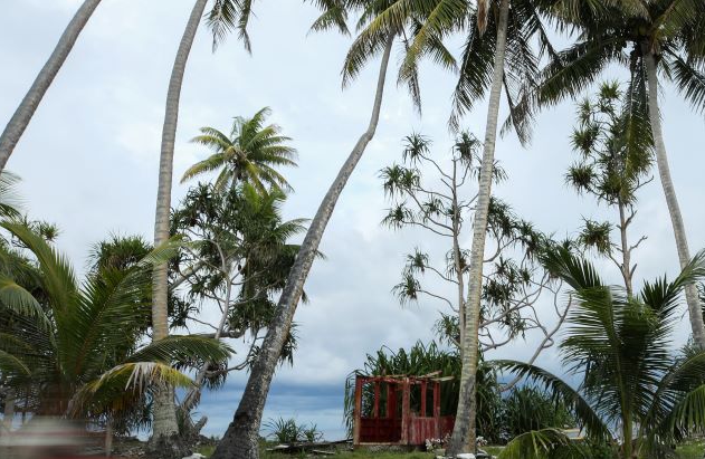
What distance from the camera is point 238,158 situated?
112 feet

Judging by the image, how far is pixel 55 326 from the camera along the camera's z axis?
12389 mm

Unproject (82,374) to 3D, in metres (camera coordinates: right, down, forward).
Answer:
(-4.08, 2.24, 12.05)

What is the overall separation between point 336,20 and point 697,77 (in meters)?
10.6

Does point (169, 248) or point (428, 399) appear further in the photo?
point (428, 399)

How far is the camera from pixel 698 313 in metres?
17.0

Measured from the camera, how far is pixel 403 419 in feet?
70.0

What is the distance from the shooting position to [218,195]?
29.9 metres

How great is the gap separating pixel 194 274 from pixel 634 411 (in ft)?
72.1

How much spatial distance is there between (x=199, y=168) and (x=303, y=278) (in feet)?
65.4

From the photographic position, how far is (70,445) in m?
5.48

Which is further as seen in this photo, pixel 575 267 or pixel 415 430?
pixel 415 430

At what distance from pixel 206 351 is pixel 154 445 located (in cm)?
515

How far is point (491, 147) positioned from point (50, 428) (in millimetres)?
12823

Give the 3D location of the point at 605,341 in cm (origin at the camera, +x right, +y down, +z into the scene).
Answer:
(384, 170, 1059)

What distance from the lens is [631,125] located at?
19.7 m

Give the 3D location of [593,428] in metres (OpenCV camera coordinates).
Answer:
(3.81, 3.13, 11.03)

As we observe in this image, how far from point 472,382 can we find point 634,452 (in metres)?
4.57

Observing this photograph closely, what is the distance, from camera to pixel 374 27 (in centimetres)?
1670

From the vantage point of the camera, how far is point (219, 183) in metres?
32.9

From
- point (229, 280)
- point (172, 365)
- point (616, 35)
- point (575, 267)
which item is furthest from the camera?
point (229, 280)

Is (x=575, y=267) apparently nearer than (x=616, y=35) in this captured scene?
Yes

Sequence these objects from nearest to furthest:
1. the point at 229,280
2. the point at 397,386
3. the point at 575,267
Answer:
the point at 575,267
the point at 397,386
the point at 229,280
